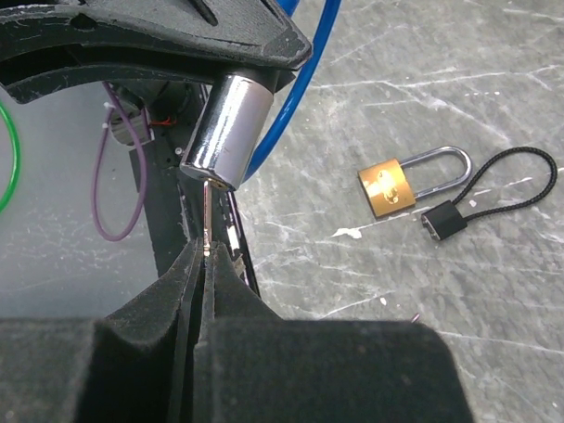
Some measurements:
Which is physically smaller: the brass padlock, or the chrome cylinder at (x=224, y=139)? The chrome cylinder.
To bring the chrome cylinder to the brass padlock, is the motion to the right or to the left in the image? Right.
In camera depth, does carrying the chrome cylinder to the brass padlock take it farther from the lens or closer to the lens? Farther.
